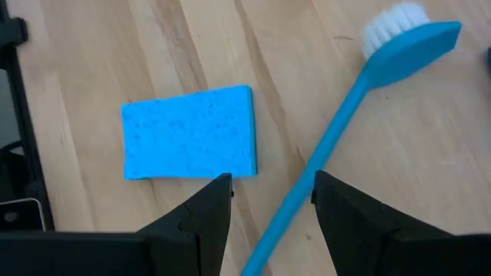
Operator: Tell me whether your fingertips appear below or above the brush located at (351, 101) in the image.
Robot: below
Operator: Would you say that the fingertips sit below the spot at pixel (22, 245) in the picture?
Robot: nope
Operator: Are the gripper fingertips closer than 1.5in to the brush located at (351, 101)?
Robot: nope
